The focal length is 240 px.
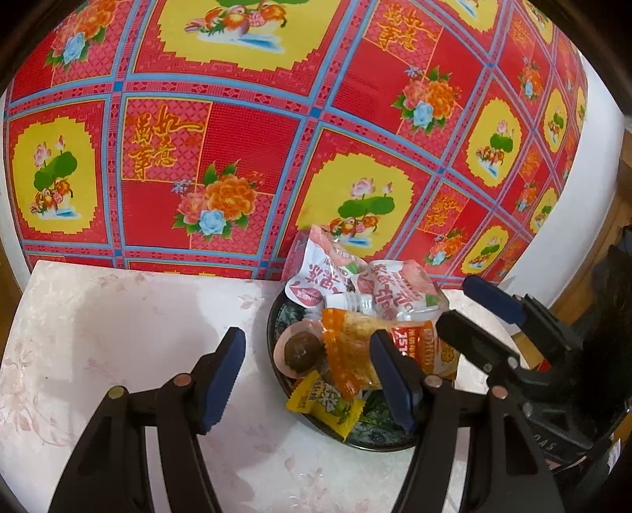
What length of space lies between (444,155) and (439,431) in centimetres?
24.3

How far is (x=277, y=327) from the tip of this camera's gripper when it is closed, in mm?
47

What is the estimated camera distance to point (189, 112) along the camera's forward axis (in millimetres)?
126

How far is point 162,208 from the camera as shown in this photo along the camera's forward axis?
0.551 ft

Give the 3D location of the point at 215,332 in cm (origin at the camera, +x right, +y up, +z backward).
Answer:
(-6.7, -4.7, -16.7)

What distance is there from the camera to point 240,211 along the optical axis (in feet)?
0.630

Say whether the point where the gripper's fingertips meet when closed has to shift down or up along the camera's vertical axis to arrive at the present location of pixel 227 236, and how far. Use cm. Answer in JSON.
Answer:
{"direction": "up", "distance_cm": 6.3}

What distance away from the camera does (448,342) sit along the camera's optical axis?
0.112 metres

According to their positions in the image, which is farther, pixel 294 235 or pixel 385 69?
pixel 294 235

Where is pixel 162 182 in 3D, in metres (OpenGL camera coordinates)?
(-0.110, 0.066, -0.154)

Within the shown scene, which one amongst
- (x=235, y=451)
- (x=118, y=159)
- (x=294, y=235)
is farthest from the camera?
(x=294, y=235)

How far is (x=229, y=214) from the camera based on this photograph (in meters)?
0.191

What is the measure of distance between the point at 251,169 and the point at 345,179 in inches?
3.14

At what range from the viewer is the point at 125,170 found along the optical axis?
0.135 metres

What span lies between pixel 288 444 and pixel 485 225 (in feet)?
1.225

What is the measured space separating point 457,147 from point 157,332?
1.048 feet

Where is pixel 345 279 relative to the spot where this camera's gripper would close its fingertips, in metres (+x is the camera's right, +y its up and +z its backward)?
(0.033, 0.026, -0.067)

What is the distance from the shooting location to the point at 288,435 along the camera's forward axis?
0.411ft

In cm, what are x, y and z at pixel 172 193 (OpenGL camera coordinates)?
(-10.4, 5.9, -16.3)

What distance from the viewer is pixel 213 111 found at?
0.431ft

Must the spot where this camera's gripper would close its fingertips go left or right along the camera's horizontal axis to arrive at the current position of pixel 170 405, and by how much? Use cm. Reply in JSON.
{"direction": "left", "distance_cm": 4.3}

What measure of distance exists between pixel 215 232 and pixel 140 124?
0.113m

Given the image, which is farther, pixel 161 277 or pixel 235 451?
pixel 161 277

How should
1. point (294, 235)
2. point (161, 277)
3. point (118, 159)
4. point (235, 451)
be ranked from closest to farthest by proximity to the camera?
point (235, 451) < point (118, 159) < point (161, 277) < point (294, 235)

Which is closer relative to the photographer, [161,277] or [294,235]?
[161,277]

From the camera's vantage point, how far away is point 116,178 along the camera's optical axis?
0.445 ft

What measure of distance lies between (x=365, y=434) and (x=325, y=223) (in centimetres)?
18.0
